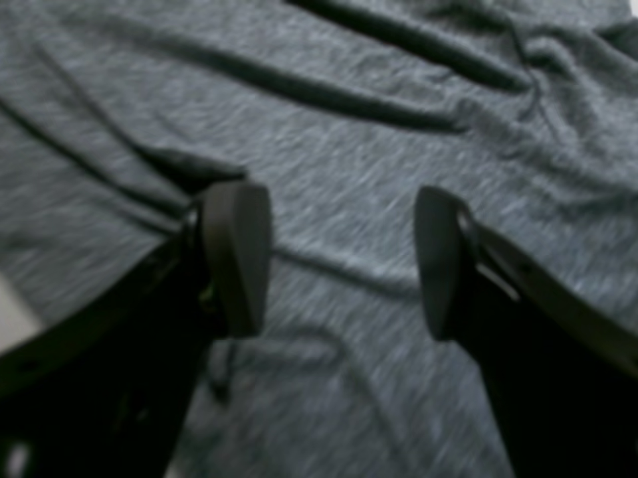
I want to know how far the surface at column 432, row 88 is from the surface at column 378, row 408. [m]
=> 0.187 meters
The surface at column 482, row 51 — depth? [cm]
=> 22.9 centimeters
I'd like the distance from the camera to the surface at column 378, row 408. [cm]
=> 17.3 centimeters
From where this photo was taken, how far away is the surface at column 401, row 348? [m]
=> 0.181 meters
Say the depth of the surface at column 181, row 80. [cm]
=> 21.9 centimeters
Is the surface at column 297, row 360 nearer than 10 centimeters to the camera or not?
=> no
